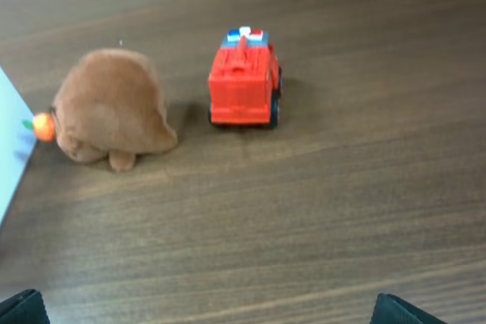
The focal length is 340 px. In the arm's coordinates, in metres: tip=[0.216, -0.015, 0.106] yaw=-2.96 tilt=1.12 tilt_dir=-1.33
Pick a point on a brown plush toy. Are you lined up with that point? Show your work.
Brown plush toy: at (104, 122)
Spot straight below the gripper: below the image
Offset right in the image ≈ -0.096 m
Offset up in the image ≈ 0.180 m
Image right, in the arm's axes = (cos(yaw), sin(yaw)) = (cos(-2.96), sin(-2.96)) = (-0.984, -0.181)
Image up, in the arm's axes = (-sin(yaw), cos(yaw)) = (0.181, -0.984)
Move = offset right × image right + offset up × image up = -0.096 × (-0.984, -0.181) + 0.180 × (0.181, -0.984) = (0.127, -0.160) m
Goal = tip + move = (0.216, -0.015) + (0.127, -0.160) = (0.343, -0.175) m
Distance to move = √(0.127² + (-0.160)²) = 0.204 m
Lined up (within 0.02 m)? 0.204 ≥ 0.02, so no
